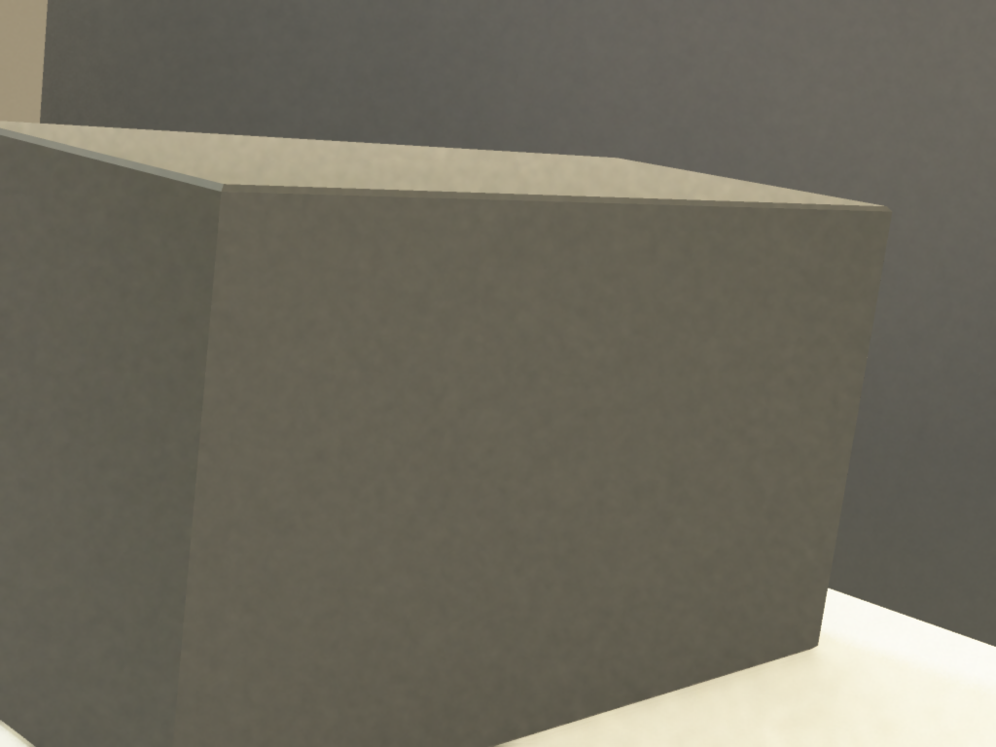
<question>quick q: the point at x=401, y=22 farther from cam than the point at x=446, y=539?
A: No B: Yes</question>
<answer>B: Yes</answer>
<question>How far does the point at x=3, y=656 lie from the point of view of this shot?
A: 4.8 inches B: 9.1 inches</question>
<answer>B: 9.1 inches</answer>
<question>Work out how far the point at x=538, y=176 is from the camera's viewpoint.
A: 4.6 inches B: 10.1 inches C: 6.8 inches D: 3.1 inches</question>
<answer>B: 10.1 inches</answer>
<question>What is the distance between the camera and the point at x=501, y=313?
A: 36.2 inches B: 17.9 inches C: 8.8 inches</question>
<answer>C: 8.8 inches</answer>
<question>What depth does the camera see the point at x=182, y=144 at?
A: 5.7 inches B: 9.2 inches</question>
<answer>B: 9.2 inches</answer>
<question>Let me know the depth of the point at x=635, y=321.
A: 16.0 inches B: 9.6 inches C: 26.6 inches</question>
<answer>B: 9.6 inches</answer>
